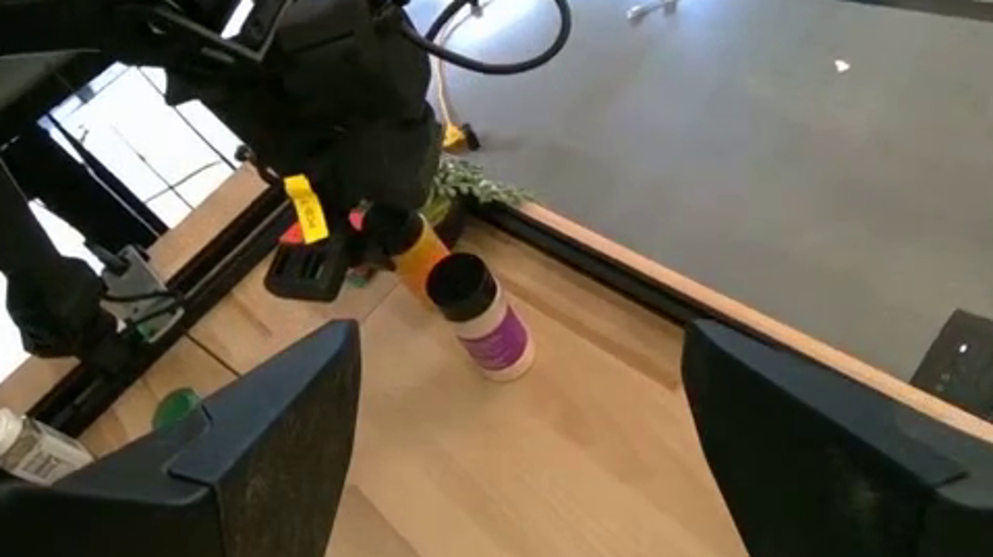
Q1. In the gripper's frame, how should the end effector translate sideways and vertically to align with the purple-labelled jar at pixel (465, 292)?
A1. 8 millimetres to the left / 149 millimetres down

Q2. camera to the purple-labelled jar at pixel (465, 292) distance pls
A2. 471 millimetres

